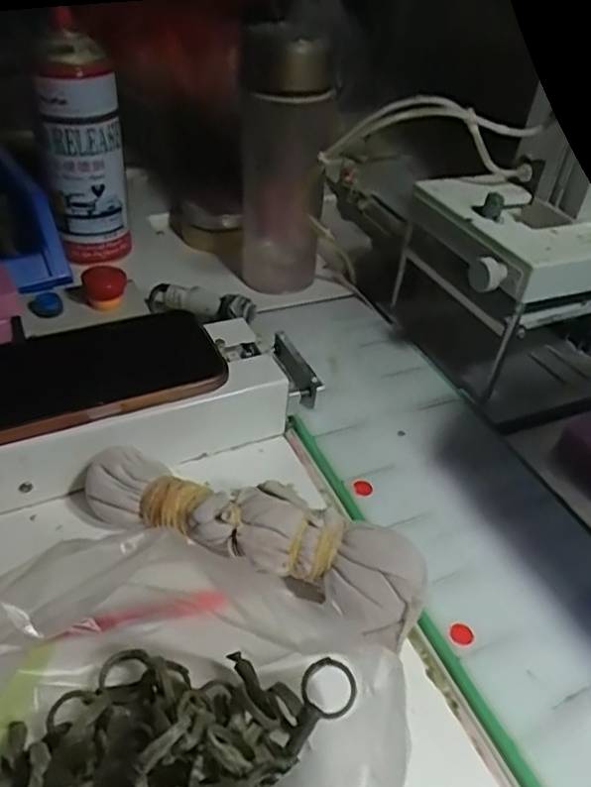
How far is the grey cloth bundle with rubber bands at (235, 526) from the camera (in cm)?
30.9
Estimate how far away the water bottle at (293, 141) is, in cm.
49.2
